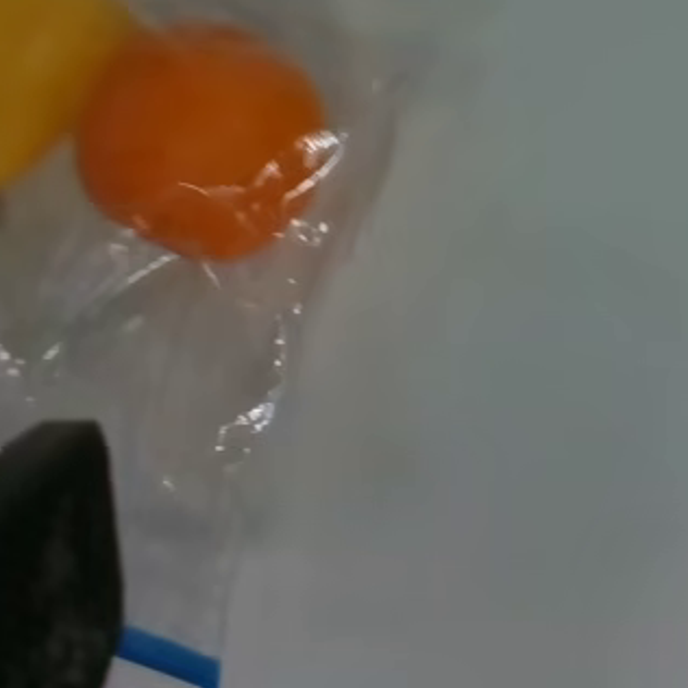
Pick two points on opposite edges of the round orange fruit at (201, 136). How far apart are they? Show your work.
Actual span ≈ 7.6 cm
Opposite edges: (99, 85), (311, 191)
Span in the image = √((311 − 99)² + (191 − 85)²) = 237 px
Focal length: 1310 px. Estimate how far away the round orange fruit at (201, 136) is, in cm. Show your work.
Depth = focal length × actual span / span in the image = 1310 × 7.6 / 237 = 42.0 cm
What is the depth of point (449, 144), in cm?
46.0
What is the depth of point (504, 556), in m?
0.42
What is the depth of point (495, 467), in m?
0.43
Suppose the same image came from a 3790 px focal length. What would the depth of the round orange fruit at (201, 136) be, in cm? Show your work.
Depth = focal length × actual span / span in the image = 3790 × 7.6 / 237 = 121.5 cm
